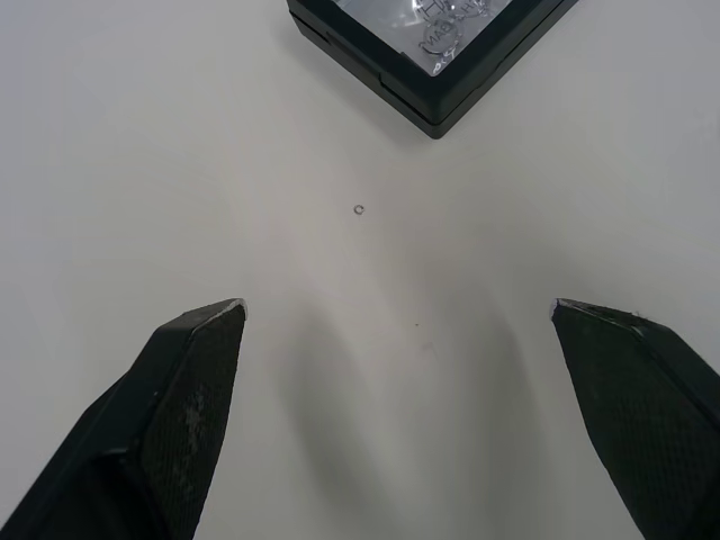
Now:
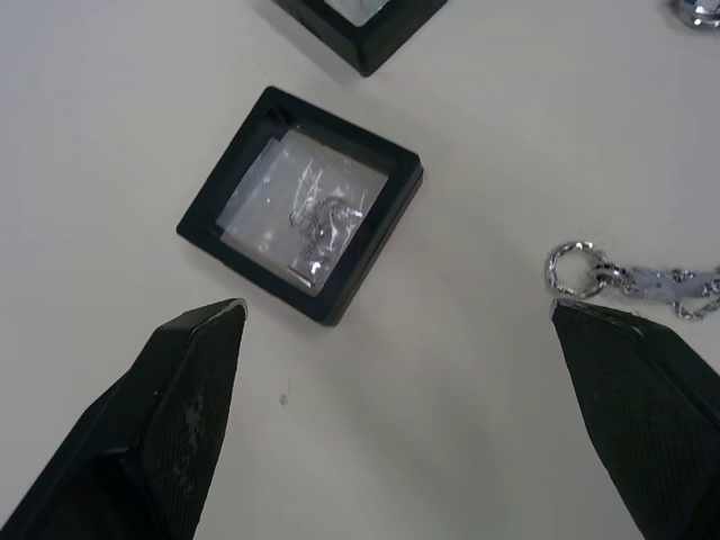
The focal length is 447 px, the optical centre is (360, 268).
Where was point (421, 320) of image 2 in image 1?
[541, 153]
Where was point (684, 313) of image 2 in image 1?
out of view
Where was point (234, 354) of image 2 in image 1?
on the gripper
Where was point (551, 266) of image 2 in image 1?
out of view
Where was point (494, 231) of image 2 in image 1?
[658, 66]
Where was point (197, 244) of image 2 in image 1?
[297, 18]
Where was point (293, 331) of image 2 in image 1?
[381, 143]
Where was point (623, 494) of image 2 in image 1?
on the gripper
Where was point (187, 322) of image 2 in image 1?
on the gripper
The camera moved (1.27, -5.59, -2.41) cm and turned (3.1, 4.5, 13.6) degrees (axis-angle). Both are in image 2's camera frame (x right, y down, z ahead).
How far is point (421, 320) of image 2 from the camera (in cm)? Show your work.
Match in image 1: (541, 153)
Lens distortion: small
With the camera's turn undone = (541, 153) rotated by (-3.1, -4.5, -13.6) degrees = (472, 147)
Shift in y = 147 - 320 = -173 px
Pixels from centre = 147 - 268 = -121 px
Depth = (focal length * move down - pixels from centre * move ahead) / shift = (447 * (-5.59) - (-121) * (-2.41)) / (-173) = (-2498.73 - 291.61) / (-173) = -2790.34 / (-173) = 16.1 cm
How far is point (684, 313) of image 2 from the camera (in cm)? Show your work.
Match in image 1: out of view, so can't triangulate
Depth ≈ 14.2 cm
